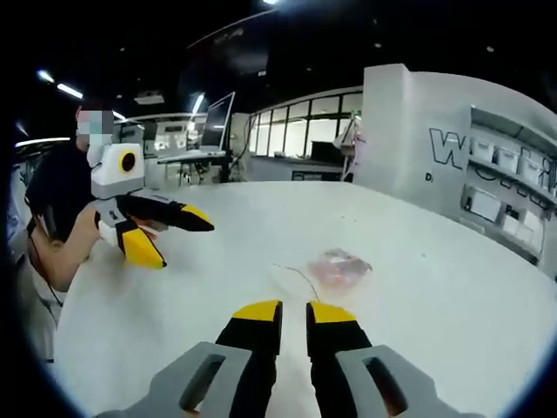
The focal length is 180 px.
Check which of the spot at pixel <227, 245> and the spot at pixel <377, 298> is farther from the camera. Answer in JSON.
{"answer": "spot at pixel <227, 245>"}
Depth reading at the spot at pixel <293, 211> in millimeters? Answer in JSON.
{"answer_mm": 491}
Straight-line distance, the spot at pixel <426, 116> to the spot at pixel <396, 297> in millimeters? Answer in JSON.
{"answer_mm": 2899}
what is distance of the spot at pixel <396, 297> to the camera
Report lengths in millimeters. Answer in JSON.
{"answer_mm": 203}
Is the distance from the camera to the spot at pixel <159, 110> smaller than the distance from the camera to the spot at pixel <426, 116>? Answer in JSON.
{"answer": false}
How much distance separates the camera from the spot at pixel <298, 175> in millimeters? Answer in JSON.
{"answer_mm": 2461}
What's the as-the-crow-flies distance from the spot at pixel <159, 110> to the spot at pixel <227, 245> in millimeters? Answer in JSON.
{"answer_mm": 5714}
